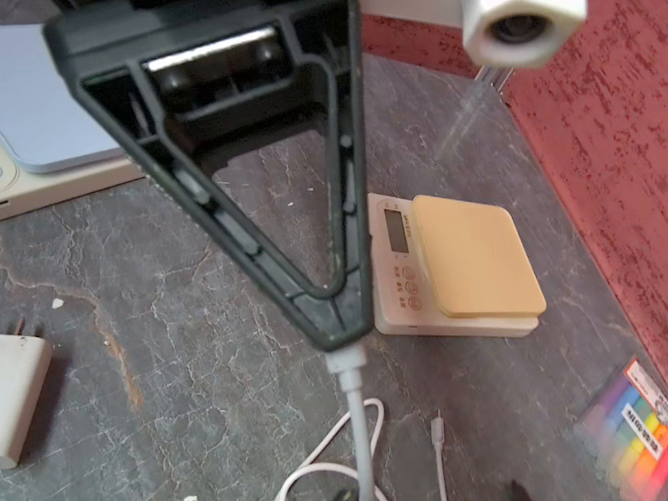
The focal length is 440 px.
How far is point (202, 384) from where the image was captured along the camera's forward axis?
0.309 metres

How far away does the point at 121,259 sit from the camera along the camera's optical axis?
34.3cm

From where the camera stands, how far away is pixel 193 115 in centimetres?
11.2

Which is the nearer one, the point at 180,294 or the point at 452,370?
the point at 180,294

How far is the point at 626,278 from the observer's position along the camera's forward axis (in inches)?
20.30

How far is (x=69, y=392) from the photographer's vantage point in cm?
28.8

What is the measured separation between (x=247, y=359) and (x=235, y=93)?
242 millimetres

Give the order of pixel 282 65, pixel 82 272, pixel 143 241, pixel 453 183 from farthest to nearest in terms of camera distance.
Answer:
pixel 453 183 → pixel 143 241 → pixel 82 272 → pixel 282 65

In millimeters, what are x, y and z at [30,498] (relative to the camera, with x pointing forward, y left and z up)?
(256, 151, -119)

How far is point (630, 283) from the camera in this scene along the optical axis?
0.509 metres

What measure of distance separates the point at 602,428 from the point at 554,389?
5.3 cm

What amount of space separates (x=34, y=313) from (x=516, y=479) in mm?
354

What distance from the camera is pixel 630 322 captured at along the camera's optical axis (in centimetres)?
50.9

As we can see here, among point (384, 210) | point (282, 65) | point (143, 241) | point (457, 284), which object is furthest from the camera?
point (384, 210)

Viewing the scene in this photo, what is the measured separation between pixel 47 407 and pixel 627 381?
480mm

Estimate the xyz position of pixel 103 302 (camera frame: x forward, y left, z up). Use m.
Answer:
(0.322, 0.145, -0.033)

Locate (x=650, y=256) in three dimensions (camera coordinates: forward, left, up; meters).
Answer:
(0.483, -0.398, -0.006)

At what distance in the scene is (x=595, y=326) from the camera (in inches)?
18.00

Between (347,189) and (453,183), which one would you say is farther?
(453,183)

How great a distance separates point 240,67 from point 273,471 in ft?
0.819

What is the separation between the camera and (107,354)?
0.304 m

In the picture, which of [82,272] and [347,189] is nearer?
[347,189]

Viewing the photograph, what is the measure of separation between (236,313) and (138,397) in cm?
7.9
